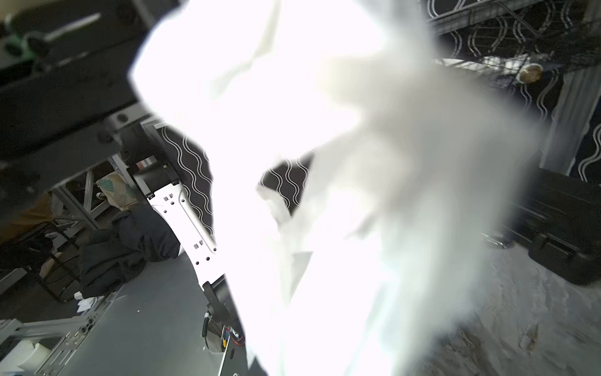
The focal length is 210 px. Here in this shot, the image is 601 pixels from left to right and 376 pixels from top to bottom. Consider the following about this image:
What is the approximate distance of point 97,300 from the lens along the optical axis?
2.031 ft

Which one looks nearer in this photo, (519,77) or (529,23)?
(519,77)

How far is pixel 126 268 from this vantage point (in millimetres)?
639

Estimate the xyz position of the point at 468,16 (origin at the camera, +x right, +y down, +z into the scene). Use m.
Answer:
(0.340, -0.300, 0.403)

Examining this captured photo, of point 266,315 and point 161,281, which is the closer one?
point 266,315

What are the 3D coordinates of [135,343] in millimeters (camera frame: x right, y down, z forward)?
(-359, 340, 481)

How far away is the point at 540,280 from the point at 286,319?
0.522 metres

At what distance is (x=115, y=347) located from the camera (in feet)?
1.595

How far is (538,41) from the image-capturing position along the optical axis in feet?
1.379

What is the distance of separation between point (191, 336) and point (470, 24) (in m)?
0.829

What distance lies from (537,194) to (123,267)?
105.8 centimetres

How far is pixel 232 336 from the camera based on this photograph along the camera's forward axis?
0.415 metres

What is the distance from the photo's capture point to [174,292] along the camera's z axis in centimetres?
57.1

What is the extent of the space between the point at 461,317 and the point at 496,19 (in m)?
0.523

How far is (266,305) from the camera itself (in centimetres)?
10.5

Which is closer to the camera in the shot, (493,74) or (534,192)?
(493,74)

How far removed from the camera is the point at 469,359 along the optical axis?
0.310 meters
